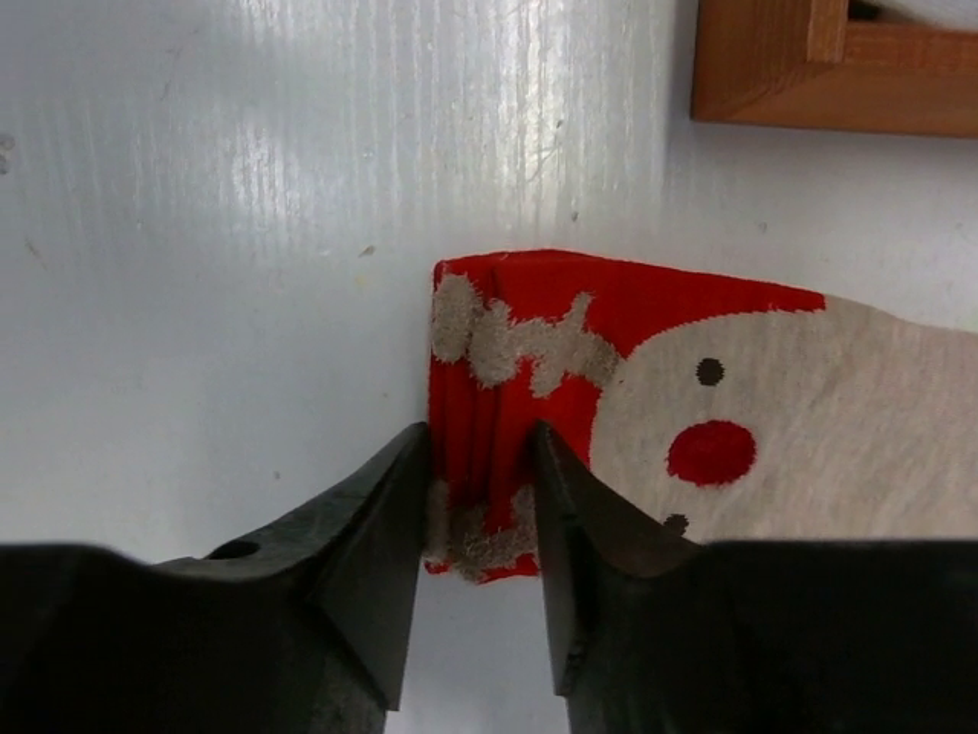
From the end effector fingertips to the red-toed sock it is 6.5 centimetres.
